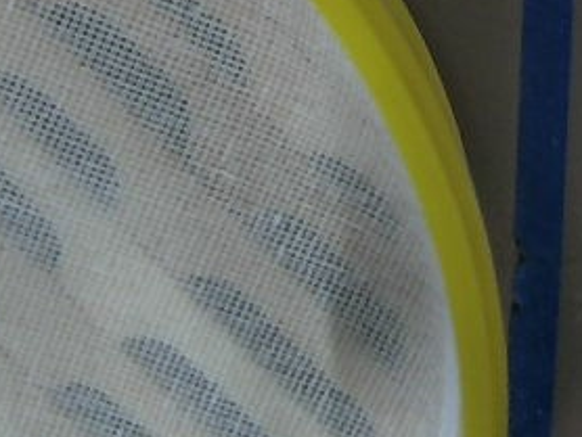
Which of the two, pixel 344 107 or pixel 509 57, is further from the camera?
pixel 509 57

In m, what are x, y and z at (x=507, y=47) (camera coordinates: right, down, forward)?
(0.042, -0.033, 0.183)

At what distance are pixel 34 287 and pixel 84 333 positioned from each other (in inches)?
0.48

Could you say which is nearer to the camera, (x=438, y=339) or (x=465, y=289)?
(x=465, y=289)

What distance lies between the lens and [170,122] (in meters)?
0.17

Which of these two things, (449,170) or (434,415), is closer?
(449,170)

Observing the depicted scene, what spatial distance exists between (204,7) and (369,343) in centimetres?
6.6

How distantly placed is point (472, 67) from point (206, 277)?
0.06m

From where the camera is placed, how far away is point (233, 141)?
0.17 meters

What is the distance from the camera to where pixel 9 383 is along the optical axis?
0.19 metres

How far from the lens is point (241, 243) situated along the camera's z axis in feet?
0.57

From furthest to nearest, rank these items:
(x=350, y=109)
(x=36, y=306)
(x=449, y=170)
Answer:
(x=36, y=306) > (x=350, y=109) > (x=449, y=170)

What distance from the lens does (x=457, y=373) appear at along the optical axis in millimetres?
143

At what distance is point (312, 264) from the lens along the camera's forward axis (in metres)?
0.17

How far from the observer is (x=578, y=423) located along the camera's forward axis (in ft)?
0.67

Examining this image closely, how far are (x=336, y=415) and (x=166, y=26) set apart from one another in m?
0.08

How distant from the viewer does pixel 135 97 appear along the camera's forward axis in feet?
0.56

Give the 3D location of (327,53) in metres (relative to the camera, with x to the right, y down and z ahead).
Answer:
(0.006, -0.027, 0.156)

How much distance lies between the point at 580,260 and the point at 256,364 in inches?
2.67

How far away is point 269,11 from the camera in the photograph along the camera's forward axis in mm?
158

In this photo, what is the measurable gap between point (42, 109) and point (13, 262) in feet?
0.09

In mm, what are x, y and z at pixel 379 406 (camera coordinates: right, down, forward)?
(16, 34, 178)

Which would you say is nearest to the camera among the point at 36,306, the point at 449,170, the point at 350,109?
the point at 449,170
